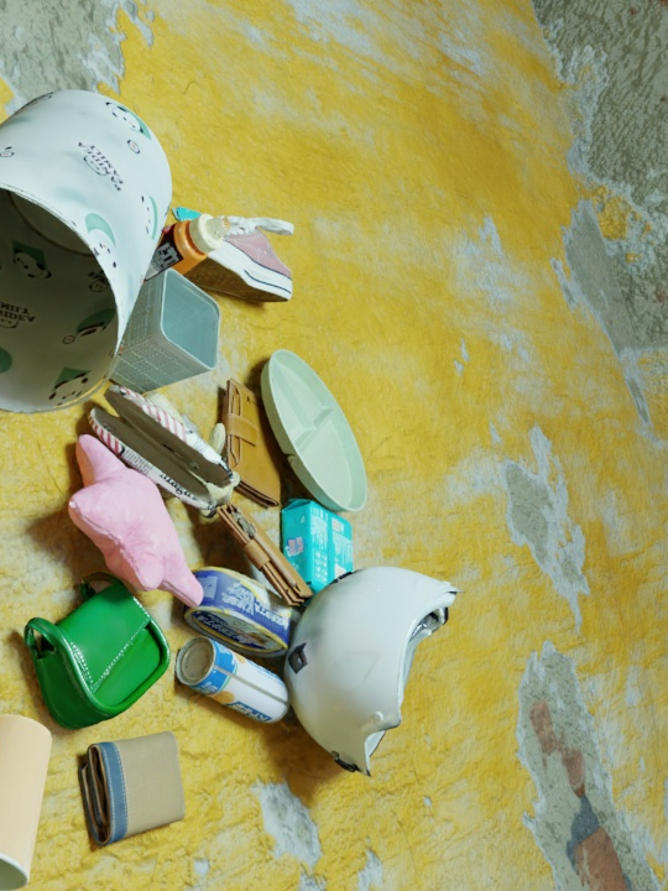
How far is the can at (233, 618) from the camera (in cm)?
121.9
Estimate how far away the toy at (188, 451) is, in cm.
124.0
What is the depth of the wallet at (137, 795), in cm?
106.2
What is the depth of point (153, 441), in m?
1.135
